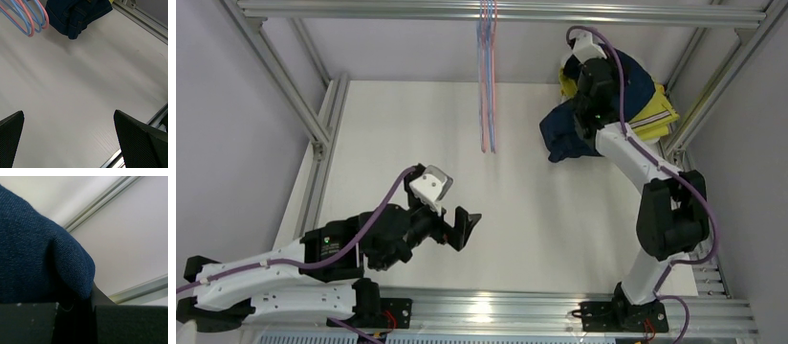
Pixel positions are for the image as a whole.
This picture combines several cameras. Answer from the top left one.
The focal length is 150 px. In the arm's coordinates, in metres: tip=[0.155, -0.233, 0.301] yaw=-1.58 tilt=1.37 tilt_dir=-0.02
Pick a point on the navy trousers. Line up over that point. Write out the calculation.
Navy trousers: pixel (78, 15)
Where the gripper would land: (64, 153)
Offset right in the picture ≈ 0.036 m
Offset up in the picture ≈ 0.354 m
Picture right, in the arm's axes = (cos(yaw), sin(yaw)) = (cos(-1.58), sin(-1.58)) = (-0.009, -1.000)
Picture up, in the arm's axes = (-sin(yaw), cos(yaw)) = (1.000, -0.009)
Move = offset right × picture right + offset up × picture up = 0.036 × (-0.009, -1.000) + 0.354 × (1.000, -0.009) = (0.354, -0.039) m
Target = tip + move = (0.155, -0.233) + (0.354, -0.039) = (0.509, -0.272) m
Length of the move = √(0.354² + (-0.039)²) = 0.356 m
Lined up before moving (within 0.02 m)? 0.356 ≥ 0.02, so no
